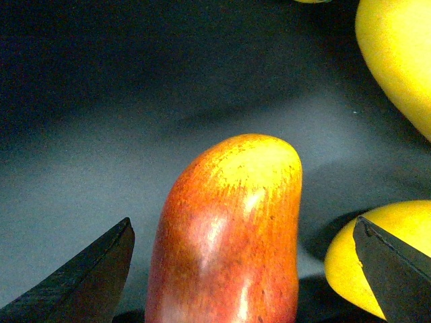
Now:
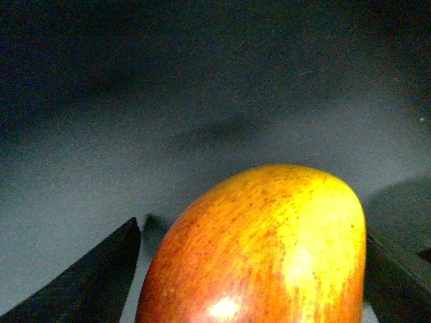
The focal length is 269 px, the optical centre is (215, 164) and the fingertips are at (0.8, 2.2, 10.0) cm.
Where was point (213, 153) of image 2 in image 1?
[210, 132]
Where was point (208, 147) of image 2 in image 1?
[206, 128]
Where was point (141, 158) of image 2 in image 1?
[155, 137]
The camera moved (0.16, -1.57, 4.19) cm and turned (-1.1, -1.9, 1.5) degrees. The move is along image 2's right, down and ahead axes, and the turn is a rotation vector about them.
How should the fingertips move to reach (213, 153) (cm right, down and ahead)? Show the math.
In image 1: (210, 132)
Lens distortion: small
Corrected for the turn = (210, 132) rotated by (1.1, 1.9, -1.5) degrees = (218, 127)
Parallax in y = 127 − 153 = -26 px
Pixels from centre = 127 − 164 = -37 px
Depth = (focal length × move down − pixels from centre × move ahead) / parallax = (269 × (-1.57) − (-37) × 4.19) / (-26) = (-422.33 − (-155.03)) / (-26) = -267.3 / (-26) = 10.3 cm
Right of the camera = (x − centre x) × depth / focal length = (213 − 215) × 10.3 / 269 = -0.1 cm
Down from the camera = (y − centre y) × depth / focal length = (153 − 164) × 10.3 / 269 = -0.4 cm
Offset = (right, down, depth) − fingertips = (-0.1, -0.4, 10.3) − (0.8, 2.2, 10.0) = (-0.9, -2.6, 0.3) cm
Between the fingers? no
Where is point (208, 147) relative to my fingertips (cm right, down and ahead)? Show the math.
In image 1: (206, 128)
Lens distortion: small
Corrected for the turn = (206, 128) rotated by (1.1, 1.9, -1.5) degrees = (214, 123)
Parallax in y = 123 − 147 = -24 px
Pixels from centre = 123 − 164 = -41 px
Depth = (focal length × move down − pixels from centre × move ahead) / parallax = (269 × (-1.57) − (-41) × 4.19) / (-24) = (-422.33 − (-171.79)) / (-24) = -250.54 / (-24) = 10.4 cm
Right of the camera = (x − centre x) × depth / focal length = (208 − 215) × 10.4 / 269 = -0.3 cm
Down from the camera = (y − centre y) × depth / focal length = (147 − 164) × 10.4 / 269 = -0.7 cm
Offset = (right, down, depth) − fingertips = (-0.3, -0.7, 10.4) − (0.8, 2.2, 10.0) = (-1.1, -2.9, 0.4) cm
Between the fingers? no
